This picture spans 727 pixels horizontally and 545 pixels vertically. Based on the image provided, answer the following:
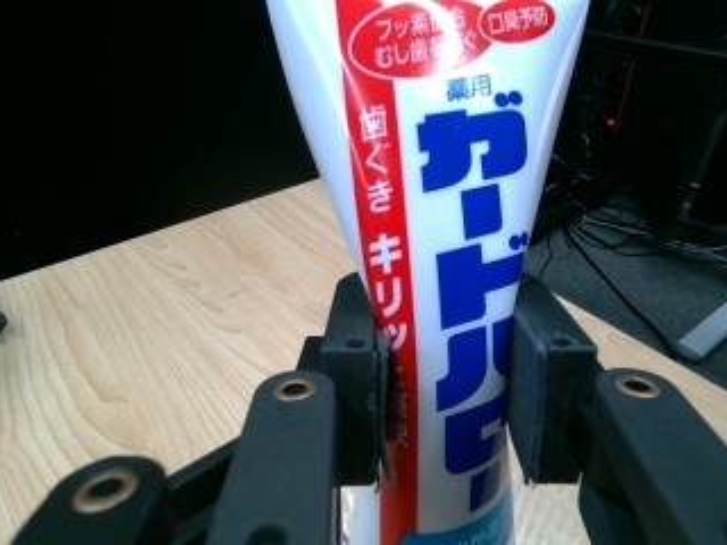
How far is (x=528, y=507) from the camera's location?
0.927 feet

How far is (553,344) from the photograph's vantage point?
0.238 feet

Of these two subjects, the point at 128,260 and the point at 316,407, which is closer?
the point at 316,407

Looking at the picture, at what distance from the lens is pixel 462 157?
7.5cm

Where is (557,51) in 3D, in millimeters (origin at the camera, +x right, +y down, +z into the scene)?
(30, -34, 73)

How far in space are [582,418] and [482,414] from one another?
0.069 ft

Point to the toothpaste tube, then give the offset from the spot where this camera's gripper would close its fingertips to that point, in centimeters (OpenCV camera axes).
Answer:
[448, 205], offset (-0.3, -1.7, -3.5)

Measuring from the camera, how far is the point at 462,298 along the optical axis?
8.1 cm

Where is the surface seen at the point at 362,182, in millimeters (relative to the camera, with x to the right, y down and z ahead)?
(0, -14, 77)

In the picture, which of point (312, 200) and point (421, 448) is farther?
point (312, 200)

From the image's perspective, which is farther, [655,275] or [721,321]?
[655,275]

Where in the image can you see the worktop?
[141,330]

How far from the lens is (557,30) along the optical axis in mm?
72

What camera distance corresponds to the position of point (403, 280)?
0.080 m

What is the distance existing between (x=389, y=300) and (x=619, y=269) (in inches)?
67.26

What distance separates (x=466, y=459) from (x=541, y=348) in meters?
0.031

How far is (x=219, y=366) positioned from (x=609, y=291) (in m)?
1.407

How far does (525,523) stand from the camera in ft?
0.902

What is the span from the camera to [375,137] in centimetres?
7.4
